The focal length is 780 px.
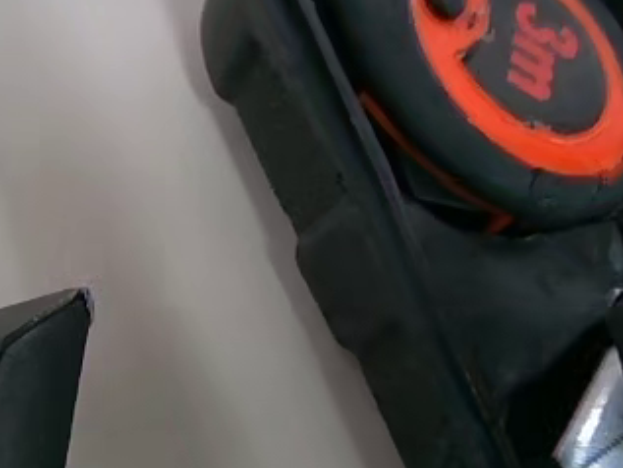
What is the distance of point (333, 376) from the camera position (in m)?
0.121

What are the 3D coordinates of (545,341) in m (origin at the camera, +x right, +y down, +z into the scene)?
(0.032, 0.015, 0.107)

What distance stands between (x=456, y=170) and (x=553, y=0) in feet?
0.140

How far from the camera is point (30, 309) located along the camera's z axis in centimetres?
9.1

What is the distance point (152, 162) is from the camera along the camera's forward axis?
125mm

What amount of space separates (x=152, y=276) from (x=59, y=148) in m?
0.025

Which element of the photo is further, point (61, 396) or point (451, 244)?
point (451, 244)

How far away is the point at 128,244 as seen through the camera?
0.118 m

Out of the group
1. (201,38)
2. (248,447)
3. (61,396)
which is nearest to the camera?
(61,396)

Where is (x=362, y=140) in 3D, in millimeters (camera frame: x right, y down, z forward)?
(7, -12, 106)

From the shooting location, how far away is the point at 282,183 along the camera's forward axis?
12.1cm

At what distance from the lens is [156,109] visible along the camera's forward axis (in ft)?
0.425

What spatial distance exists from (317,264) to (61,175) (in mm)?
41

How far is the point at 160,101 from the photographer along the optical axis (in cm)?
13.1

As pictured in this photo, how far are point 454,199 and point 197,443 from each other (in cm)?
5.1

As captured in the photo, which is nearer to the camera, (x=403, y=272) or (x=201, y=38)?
(x=403, y=272)

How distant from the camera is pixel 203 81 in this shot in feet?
0.444

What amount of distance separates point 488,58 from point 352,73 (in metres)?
0.023

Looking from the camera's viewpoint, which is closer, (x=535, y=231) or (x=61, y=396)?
(x=61, y=396)

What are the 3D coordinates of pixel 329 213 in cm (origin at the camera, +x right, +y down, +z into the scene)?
(0.2, -0.3, 11.2)

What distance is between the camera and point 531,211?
0.117 metres

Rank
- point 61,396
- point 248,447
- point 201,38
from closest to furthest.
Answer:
point 61,396 < point 248,447 < point 201,38

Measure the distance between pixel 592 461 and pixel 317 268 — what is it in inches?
1.85
